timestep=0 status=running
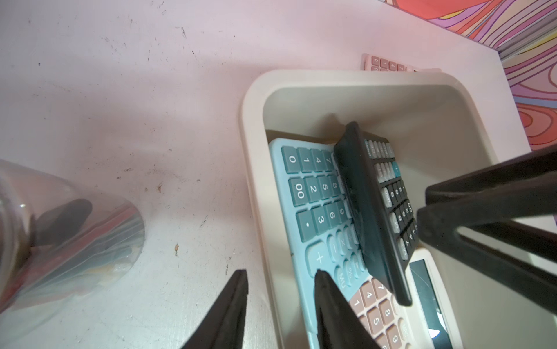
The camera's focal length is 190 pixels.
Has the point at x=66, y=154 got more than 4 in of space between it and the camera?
Yes
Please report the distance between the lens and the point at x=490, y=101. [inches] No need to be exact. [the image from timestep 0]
19 in
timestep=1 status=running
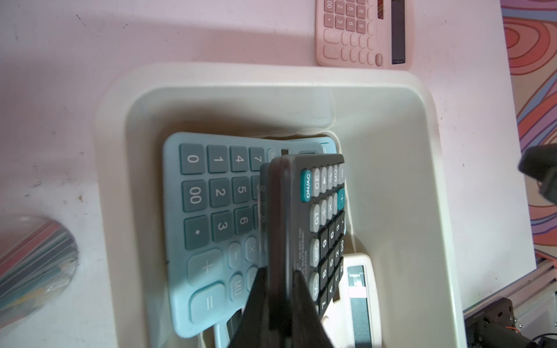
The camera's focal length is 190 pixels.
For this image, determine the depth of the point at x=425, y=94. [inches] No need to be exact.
6 in
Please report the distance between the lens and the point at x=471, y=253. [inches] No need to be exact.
15 in
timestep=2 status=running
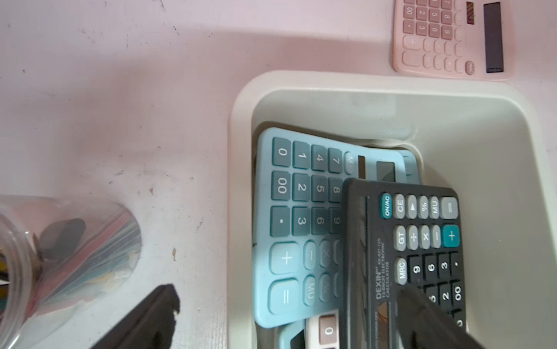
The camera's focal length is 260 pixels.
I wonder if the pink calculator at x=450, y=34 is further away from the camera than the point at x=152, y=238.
Yes
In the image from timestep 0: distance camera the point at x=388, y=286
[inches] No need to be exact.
5 in
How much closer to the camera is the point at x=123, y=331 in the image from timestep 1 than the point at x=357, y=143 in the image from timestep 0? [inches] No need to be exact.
3 in
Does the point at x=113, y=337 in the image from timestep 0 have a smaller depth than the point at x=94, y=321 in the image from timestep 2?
Yes
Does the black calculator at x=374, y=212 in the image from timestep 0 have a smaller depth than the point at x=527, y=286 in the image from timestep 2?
Yes
